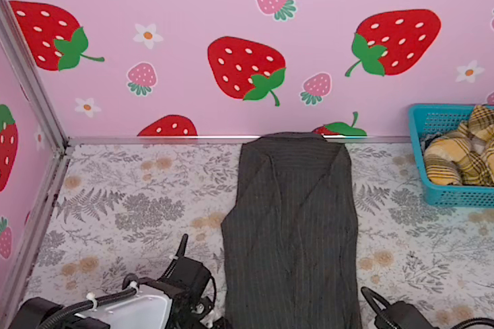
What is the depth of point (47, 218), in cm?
109.7
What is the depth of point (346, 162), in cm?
115.7
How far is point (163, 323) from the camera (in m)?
0.665
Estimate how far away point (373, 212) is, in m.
1.101
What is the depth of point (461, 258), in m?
1.024
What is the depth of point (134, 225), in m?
1.079
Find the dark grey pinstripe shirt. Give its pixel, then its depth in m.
(287, 229), 1.055 m
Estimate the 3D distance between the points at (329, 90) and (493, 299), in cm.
57.5
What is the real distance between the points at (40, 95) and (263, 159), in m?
0.536
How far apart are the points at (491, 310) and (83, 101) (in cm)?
101.0
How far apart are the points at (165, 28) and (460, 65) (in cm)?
65.8
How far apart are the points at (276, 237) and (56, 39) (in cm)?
62.8
